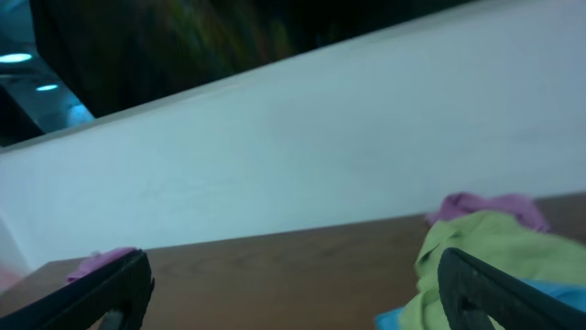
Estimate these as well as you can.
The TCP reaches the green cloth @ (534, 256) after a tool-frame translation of 30.8 cm to the right, 19.0 cm down and 22.1 cm forward.
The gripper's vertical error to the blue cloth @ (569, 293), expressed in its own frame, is 18.1 cm down.
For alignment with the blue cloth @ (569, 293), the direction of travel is right.
